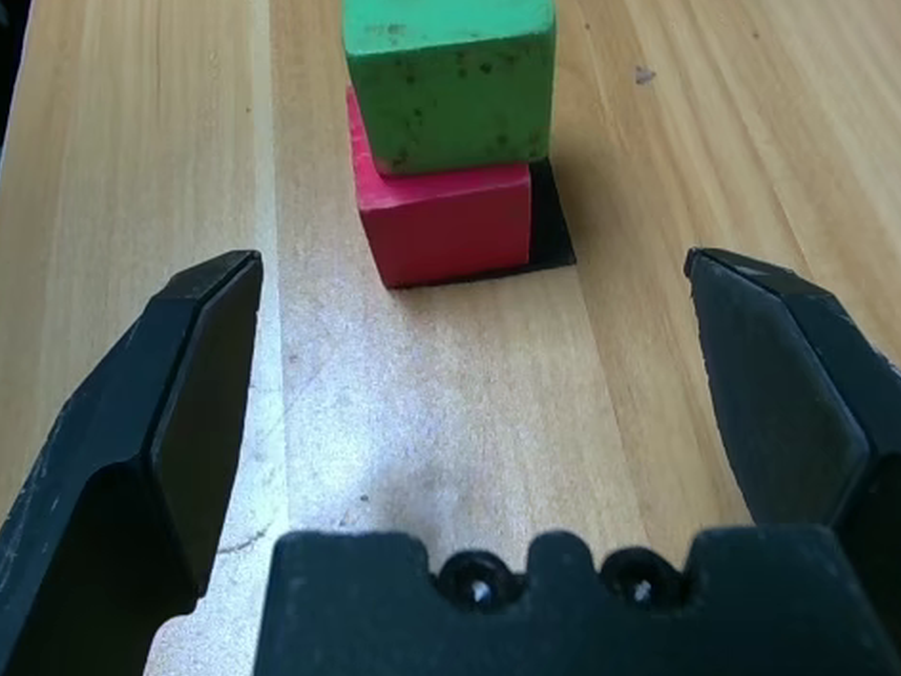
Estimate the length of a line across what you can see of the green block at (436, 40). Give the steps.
True size ≈ 3.8 cm
Edges: (346, 54), (554, 24)
Size in pixels = √((554 − 346)² + (54 − 24)²) = 210 px
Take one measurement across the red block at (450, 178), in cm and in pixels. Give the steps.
True size ≈ 3.9 cm
Edges: (355, 189), (528, 170)
Size in pixels = √((528 − 355)² + (189 − 170)²) = 174 px
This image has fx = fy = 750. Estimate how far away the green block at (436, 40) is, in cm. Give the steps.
Depth = focal length × true size / size in pixels = 750 × 3.8 / 210 = 13.6 cm
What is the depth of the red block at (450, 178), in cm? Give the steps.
Depth = focal length × true size / size in pixels = 750 × 3.9 / 174 = 16.8 cm
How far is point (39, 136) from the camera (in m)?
0.24
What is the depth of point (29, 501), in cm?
7.3
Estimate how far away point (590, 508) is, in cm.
16.5
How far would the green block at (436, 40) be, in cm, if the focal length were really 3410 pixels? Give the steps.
Depth = focal length × true size / size in pixels = 3410 × 3.8 / 210 = 61.7 cm
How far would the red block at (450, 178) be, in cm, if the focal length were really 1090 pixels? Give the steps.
Depth = focal length × true size / size in pixels = 1090 × 3.9 / 174 = 24.4 cm
